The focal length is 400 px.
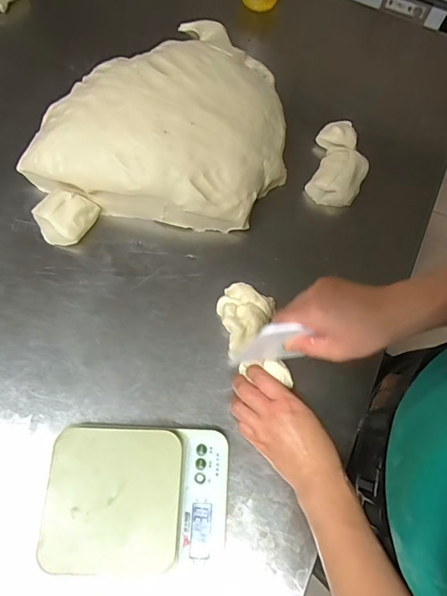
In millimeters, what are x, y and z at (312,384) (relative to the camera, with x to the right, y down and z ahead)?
(116, 114, 522)

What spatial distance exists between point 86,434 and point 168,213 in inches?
12.03

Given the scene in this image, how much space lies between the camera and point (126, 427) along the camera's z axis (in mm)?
466

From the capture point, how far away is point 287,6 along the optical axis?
79.8 centimetres

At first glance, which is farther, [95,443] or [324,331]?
[95,443]

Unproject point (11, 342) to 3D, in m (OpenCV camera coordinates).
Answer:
(-0.271, 0.057, 0.509)

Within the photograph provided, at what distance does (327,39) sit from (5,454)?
3.039 ft

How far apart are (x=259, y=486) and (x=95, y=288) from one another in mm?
327

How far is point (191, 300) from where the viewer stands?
540 millimetres

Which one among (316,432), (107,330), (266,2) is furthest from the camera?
(266,2)

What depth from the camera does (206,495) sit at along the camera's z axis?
0.441 meters

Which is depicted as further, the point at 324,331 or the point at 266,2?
the point at 266,2

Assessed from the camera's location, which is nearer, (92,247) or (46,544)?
(46,544)

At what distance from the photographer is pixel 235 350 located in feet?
1.615

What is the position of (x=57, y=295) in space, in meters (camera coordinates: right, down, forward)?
(-0.224, -0.004, 0.536)

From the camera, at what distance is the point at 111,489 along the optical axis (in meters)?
0.428

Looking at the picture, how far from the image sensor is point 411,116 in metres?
0.909

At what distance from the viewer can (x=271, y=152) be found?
1.899 feet

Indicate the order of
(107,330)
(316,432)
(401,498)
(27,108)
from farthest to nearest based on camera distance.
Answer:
1. (27,108)
2. (107,330)
3. (316,432)
4. (401,498)

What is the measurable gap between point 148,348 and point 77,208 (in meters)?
0.218

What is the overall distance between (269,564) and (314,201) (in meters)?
0.476

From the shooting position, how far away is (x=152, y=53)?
58.7 cm

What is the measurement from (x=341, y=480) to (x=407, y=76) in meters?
0.825
